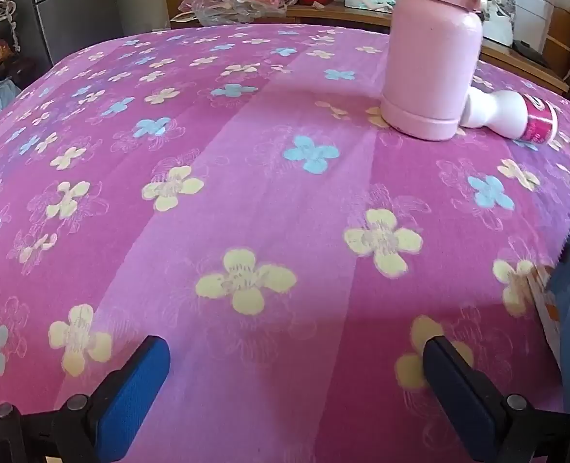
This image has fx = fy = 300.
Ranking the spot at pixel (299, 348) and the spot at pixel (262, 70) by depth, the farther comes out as the spot at pixel (262, 70).
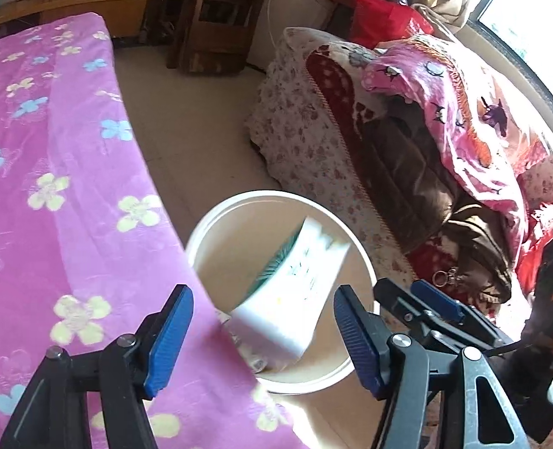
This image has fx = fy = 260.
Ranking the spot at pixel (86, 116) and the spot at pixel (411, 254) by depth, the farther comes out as the spot at pixel (411, 254).
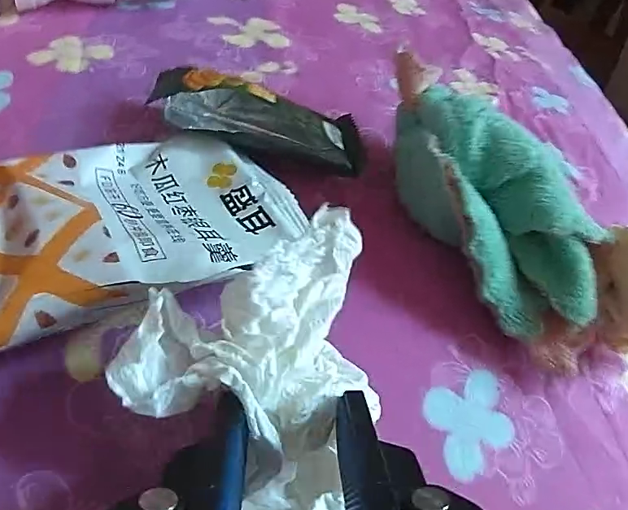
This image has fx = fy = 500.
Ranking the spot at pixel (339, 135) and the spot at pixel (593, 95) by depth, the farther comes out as the spot at pixel (593, 95).
